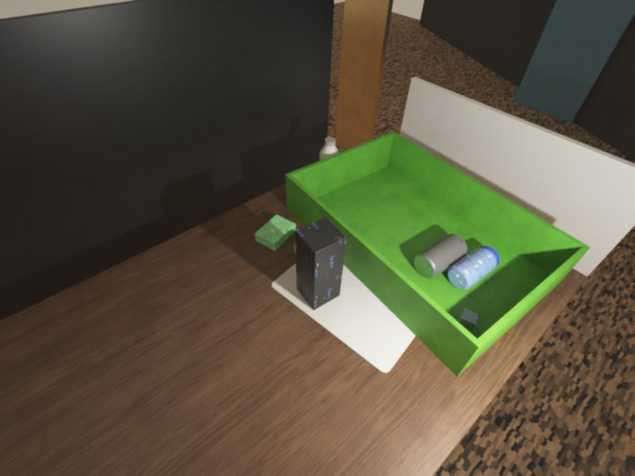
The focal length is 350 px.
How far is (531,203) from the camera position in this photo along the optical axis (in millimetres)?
1125

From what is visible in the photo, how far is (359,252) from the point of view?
786 mm

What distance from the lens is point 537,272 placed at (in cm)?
86.6

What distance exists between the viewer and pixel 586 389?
145.3 centimetres

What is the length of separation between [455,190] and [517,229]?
0.192 meters

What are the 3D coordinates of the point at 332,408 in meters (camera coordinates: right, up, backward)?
(0.026, -0.308, -0.635)

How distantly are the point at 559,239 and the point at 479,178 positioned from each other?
46.9 centimetres

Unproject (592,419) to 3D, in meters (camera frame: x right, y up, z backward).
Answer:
(1.070, -0.706, -1.374)

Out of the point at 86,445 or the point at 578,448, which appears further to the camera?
the point at 578,448

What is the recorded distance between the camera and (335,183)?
3.477 ft

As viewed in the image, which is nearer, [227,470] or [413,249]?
[227,470]

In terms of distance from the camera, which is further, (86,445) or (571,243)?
(571,243)

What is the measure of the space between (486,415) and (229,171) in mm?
1330

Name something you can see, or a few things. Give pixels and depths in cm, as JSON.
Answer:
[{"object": "jar", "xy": [473, 267], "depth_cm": 79.4}, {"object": "box", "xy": [275, 232], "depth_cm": 90.5}, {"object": "can", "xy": [440, 255], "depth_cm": 81.1}]

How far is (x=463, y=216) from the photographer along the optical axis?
100.3cm

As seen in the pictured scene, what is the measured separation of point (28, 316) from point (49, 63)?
0.528m

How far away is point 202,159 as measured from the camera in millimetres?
1079

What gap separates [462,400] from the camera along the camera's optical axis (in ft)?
2.138
